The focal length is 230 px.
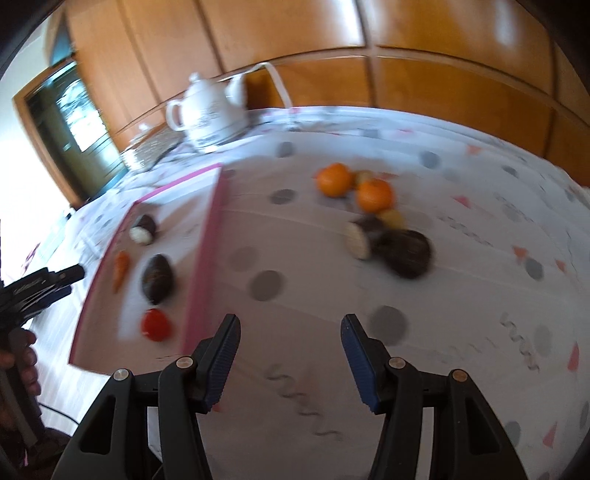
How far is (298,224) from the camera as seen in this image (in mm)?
230

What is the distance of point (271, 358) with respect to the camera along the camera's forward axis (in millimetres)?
150

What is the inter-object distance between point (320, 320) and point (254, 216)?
0.144m

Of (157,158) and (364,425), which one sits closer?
(364,425)

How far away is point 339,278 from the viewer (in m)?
0.182

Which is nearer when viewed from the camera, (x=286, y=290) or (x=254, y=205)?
(x=286, y=290)

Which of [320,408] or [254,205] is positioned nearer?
[320,408]

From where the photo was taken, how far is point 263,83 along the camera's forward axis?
16.82 inches

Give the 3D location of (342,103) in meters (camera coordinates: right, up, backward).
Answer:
(0.111, 0.323, -0.392)

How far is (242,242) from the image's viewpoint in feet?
0.755

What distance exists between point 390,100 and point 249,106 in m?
0.355

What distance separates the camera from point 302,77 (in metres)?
0.378

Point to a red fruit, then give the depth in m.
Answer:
[156,324], 0.161 m

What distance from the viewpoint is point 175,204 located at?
1.071 feet

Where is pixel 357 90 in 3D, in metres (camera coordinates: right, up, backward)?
(0.135, 0.334, -0.351)

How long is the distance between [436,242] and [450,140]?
185 millimetres

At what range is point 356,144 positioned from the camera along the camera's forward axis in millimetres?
295

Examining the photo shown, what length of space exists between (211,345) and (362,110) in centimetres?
46.2
